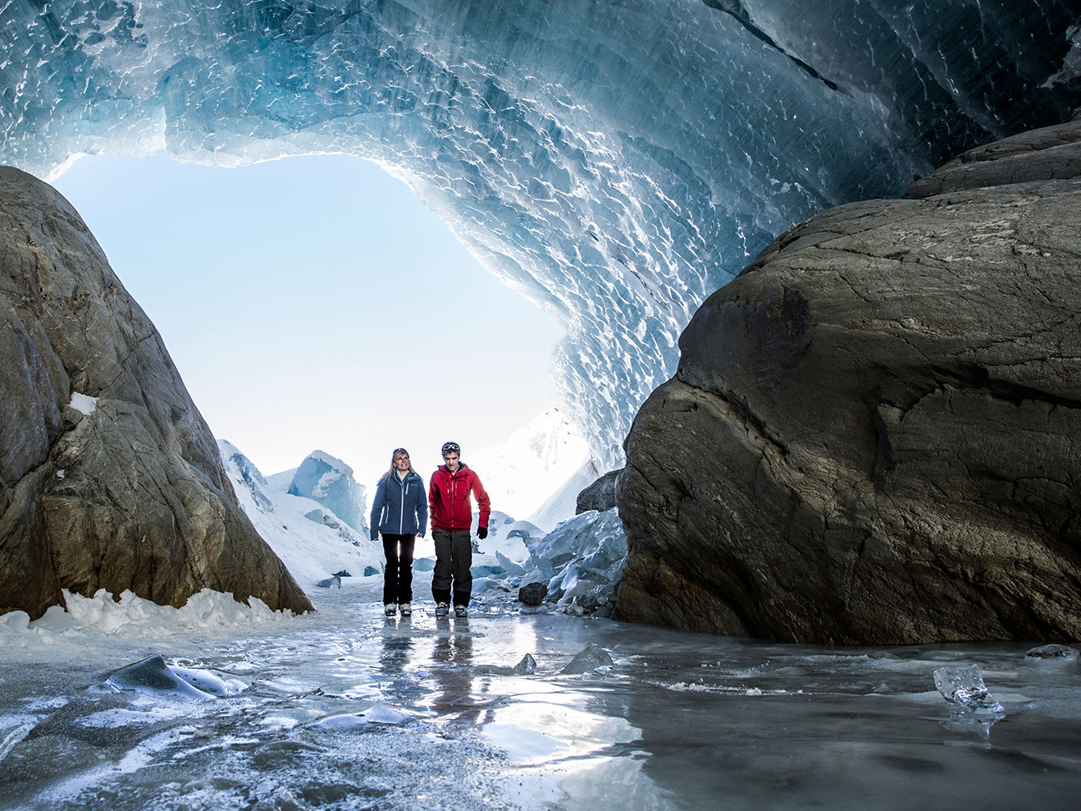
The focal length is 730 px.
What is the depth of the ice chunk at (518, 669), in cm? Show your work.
Edge pixels: (474, 668), (536, 663)
Actual span ≈ 26.9 cm
Apparent span = √((536 − 474)² + (668 − 663)²) = 62 px
Depth = focal length × actual span ÷ apparent span = 730 × 26.9 ÷ 62 = 316.7 cm
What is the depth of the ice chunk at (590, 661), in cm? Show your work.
Edge pixels: (560, 670), (611, 655)
Actual span ≈ 24.5 cm
Apparent span = √((611 − 560)² + (670 − 655)²) = 53 px
Depth = focal length × actual span ÷ apparent span = 730 × 24.5 ÷ 53 = 337.5 cm
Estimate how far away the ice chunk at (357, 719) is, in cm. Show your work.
Edge pixels: (314, 726), (413, 715)
Actual span ≈ 27.8 cm
Apparent span = √((413 − 314)² + (726 − 715)²) = 100 px
Depth = focal length × actual span ÷ apparent span = 730 × 27.8 ÷ 100 = 202.9 cm
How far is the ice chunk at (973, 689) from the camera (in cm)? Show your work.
Edge pixels: (935, 670), (1002, 712)
Actual span ≈ 23.4 cm
Apparent span = √((1002 − 935)² + (712 − 670)²) = 79 px
Depth = focal length × actual span ÷ apparent span = 730 × 23.4 ÷ 79 = 216.2 cm
